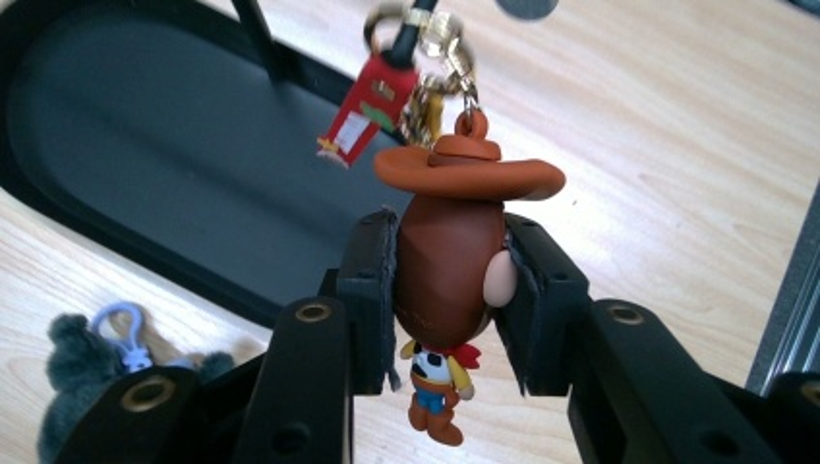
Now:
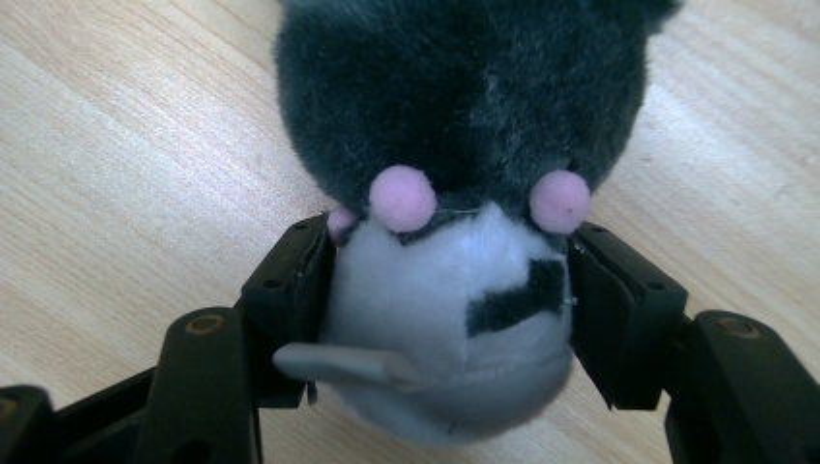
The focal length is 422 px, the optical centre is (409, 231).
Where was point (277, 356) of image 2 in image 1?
on the gripper
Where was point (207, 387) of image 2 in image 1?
on the gripper
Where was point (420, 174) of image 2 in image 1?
out of view
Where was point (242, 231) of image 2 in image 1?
out of view
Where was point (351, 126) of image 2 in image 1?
out of view
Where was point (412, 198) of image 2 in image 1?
out of view
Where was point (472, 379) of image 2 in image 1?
out of view
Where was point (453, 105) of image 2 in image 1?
out of view
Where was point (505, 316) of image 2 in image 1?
out of view
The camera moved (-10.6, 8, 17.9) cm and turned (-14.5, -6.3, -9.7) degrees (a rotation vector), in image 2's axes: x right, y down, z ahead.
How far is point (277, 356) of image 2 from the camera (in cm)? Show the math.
Same point in image 1: it moves with the camera, so can't triangulate
Depth ≈ 6.9 cm
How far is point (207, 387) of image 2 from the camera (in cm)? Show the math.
Same point in image 1: it moves with the camera, so can't triangulate
Depth ≈ 5.4 cm
